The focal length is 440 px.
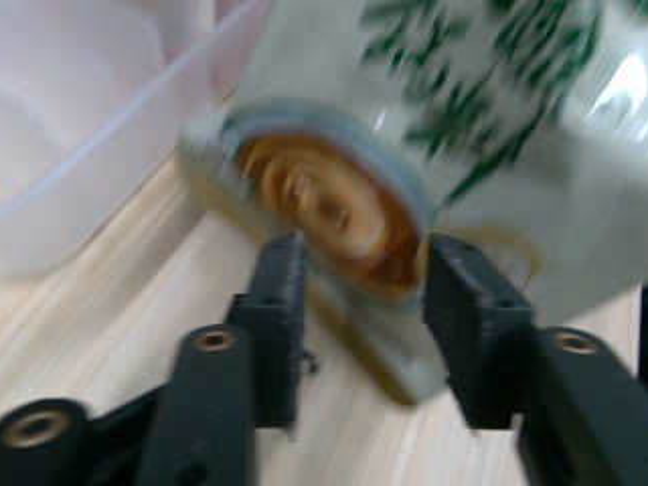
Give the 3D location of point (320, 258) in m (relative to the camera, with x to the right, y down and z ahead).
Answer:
(-0.001, 0.005, 0.143)

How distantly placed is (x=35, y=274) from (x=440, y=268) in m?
0.151

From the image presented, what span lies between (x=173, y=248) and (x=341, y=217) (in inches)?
3.18

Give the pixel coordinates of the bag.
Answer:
(547, 130)

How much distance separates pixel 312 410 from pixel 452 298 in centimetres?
8.8

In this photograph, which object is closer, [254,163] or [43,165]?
[254,163]

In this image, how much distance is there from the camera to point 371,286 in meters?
0.140

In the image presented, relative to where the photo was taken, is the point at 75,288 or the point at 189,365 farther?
the point at 75,288

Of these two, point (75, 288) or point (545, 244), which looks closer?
point (545, 244)

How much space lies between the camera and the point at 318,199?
5.32 inches

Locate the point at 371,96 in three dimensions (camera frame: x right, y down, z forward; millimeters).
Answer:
(13, -42, 124)

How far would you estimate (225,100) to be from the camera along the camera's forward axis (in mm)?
227

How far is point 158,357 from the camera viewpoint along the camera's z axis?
15.6cm

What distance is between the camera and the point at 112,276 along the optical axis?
0.552ft

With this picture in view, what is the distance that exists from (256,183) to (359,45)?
5.3cm

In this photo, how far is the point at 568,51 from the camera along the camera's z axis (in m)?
0.100

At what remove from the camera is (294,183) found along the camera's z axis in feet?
0.452

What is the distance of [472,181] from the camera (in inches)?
4.65
